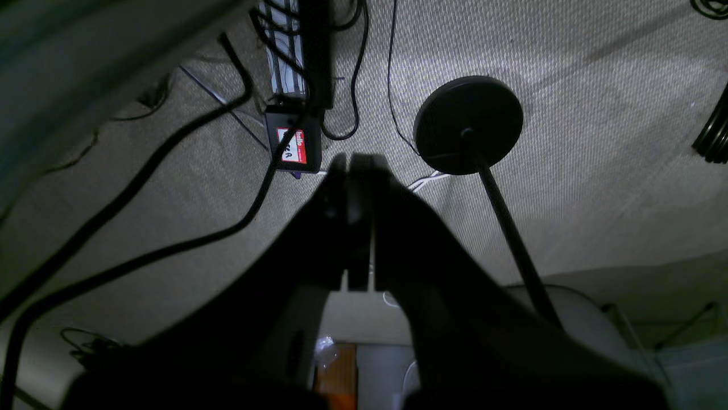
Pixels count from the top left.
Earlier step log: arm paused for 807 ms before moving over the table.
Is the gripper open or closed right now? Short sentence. The gripper looks closed, with its fingertips together.
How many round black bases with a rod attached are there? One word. One
Of the two, the red label at [294, 147] and point [718, 242], which one is farther back? Reply in plain English. Point [718, 242], by depth.
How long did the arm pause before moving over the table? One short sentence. The arm paused for 807 ms.
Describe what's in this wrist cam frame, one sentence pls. A dark gripper reaches in over a grey fabric-like surface with black cables, a small black box and a round black base with a rod attached.
Estimate how far from the lens point [702, 308] is. [inches] Reply in plain English. It's 48.3 in away.
